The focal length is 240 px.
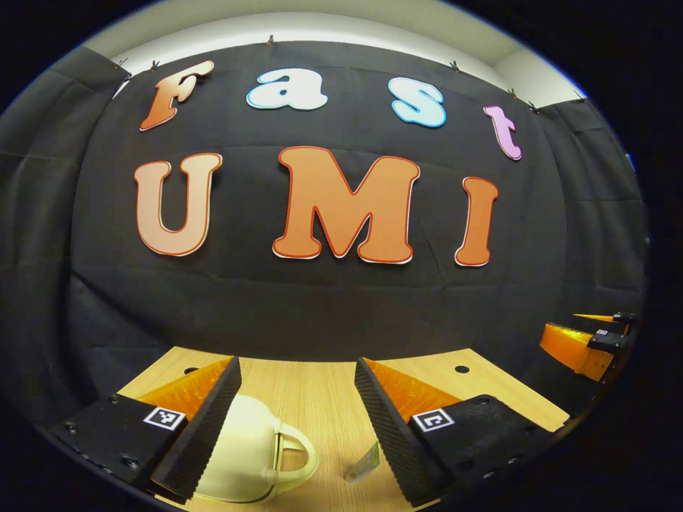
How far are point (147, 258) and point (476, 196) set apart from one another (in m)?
0.97

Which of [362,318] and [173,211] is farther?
[362,318]

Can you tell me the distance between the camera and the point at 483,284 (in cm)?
63.5

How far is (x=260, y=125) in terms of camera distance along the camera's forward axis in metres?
0.47

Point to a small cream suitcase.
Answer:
[242, 445]

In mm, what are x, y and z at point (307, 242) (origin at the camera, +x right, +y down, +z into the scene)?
(-81, -38, 550)

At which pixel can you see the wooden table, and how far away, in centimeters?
[315,391], 54.5 centimeters

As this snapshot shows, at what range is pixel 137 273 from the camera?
510 mm

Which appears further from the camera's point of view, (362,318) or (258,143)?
(362,318)

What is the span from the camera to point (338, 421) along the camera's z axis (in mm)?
414

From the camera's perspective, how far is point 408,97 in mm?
514

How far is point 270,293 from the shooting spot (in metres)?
0.59

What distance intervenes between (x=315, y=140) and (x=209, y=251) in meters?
0.42

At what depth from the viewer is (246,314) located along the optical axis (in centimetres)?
59.3

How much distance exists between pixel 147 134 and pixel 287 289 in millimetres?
684

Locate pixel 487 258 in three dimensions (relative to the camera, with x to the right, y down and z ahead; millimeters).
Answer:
(444, 5, 607)

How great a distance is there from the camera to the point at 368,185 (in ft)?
1.77

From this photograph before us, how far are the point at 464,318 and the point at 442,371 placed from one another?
0.665ft
